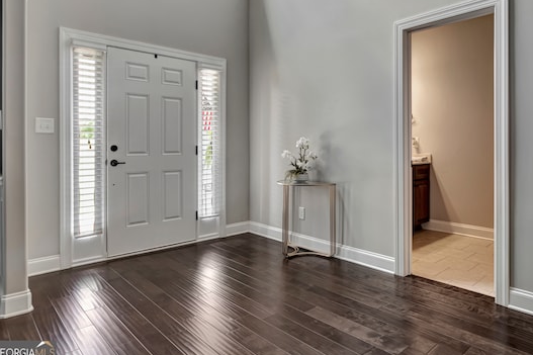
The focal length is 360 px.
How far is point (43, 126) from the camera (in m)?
3.211
